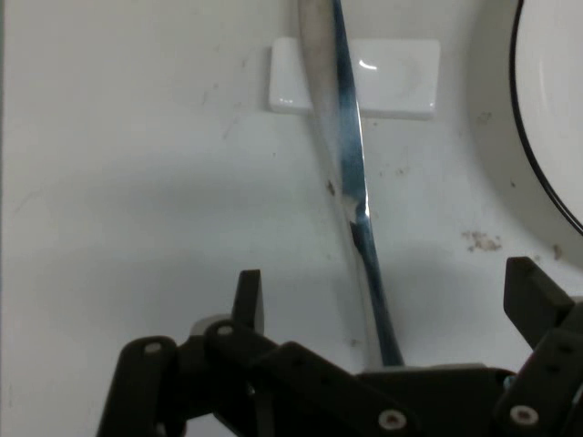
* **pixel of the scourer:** Not in frame
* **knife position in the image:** [342, 155]
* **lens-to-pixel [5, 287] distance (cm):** 29
